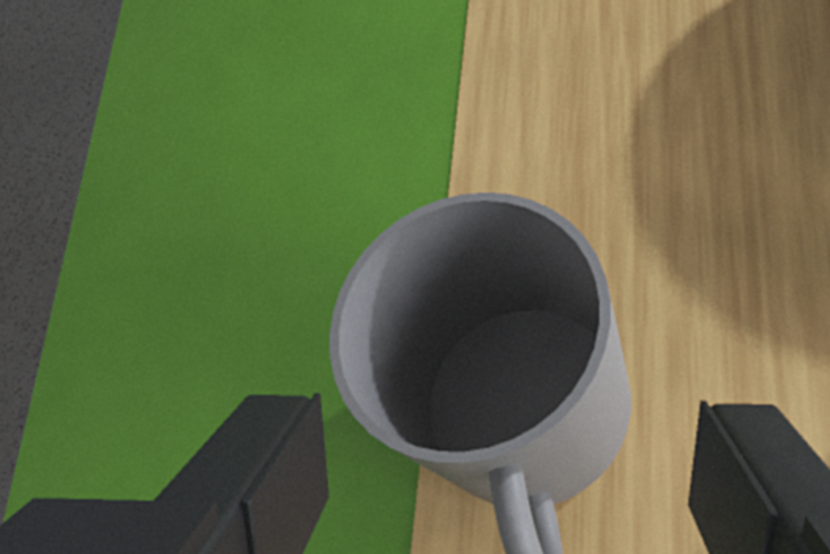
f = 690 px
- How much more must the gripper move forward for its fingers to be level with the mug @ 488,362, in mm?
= 160
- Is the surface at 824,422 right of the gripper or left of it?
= right
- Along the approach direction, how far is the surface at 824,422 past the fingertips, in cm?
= 12.2
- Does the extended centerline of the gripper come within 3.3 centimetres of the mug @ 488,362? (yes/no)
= no
